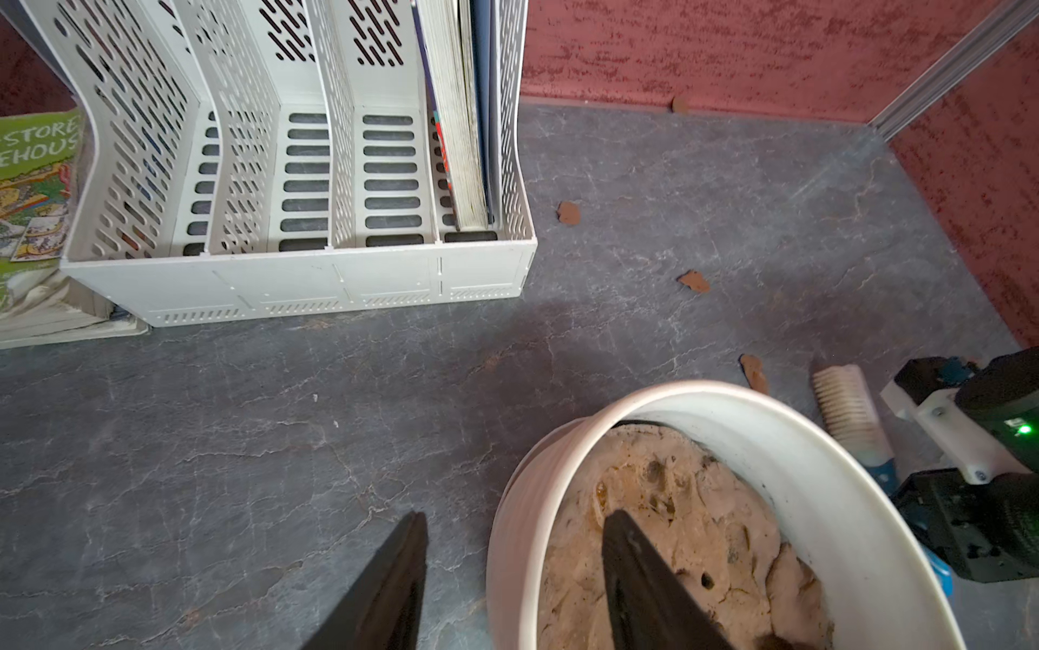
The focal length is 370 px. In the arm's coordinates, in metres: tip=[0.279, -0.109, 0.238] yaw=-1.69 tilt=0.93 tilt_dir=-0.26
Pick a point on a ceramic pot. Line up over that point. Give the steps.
Ceramic pot: pixel (704, 388)
Going straight down, the gripper lands at: (465, 517)
Offset right in the image ≈ 0.111 m
Offset up in the image ≈ 0.057 m
Image right, in the arm's axes = (cos(yaw), sin(yaw)) = (cos(-1.69), sin(-1.69)) = (-0.119, -0.993)
Image up, in the arm's axes = (-sin(yaw), cos(yaw)) = (0.993, -0.119)
Move = offset right × image right + offset up × image up = 0.111 × (-0.119, -0.993) + 0.057 × (0.993, -0.119) = (0.043, -0.117) m
Target = tip + move = (0.279, -0.109) + (0.043, -0.117) = (0.322, -0.226) m
Length of the move = √(0.043² + (-0.117)²) = 0.125 m
Lined up before moving (within 0.02 m)? 0.125 ≥ 0.02, so no
